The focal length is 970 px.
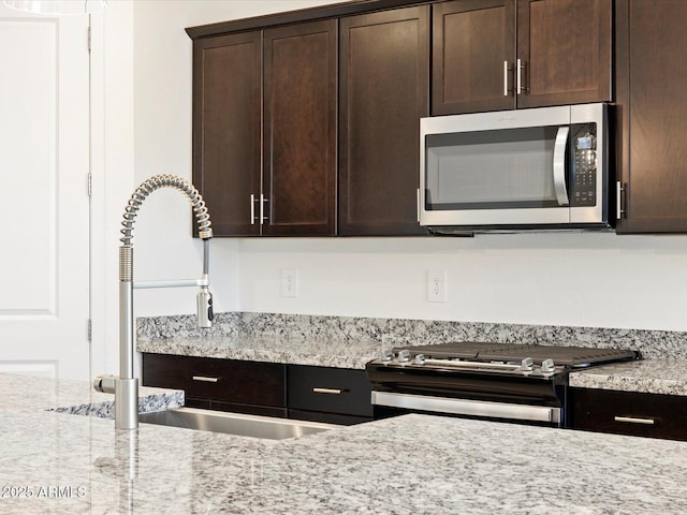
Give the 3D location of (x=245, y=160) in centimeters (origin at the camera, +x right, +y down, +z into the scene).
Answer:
(-41, -41, 406)

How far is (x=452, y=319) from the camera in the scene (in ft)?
12.7

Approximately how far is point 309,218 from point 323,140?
12.4 inches

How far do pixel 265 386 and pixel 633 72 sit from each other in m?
1.70

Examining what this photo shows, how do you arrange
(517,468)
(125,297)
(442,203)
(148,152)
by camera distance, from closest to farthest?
1. (517,468)
2. (125,297)
3. (442,203)
4. (148,152)

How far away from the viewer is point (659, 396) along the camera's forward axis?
2746 millimetres

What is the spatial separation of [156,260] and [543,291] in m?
1.64

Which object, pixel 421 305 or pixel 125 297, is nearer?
pixel 125 297

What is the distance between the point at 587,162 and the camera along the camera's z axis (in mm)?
3123

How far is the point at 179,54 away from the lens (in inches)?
168

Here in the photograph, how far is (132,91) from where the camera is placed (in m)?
4.12

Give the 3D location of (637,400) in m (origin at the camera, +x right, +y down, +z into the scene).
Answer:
(0.84, 0.41, 2.78)

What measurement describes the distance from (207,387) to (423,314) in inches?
36.0

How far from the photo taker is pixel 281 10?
13.5 feet

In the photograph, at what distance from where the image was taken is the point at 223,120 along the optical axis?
4.14m

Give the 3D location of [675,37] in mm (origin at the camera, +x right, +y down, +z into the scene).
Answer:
(1036, -688, 3023)

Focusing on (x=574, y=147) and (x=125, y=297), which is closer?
(x=125, y=297)

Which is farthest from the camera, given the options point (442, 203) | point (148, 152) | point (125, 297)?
point (148, 152)

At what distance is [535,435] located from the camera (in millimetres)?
1743

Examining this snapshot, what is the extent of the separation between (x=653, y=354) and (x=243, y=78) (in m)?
1.98

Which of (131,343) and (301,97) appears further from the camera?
(301,97)

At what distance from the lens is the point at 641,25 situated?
3.08 m

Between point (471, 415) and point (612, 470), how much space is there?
5.28 feet
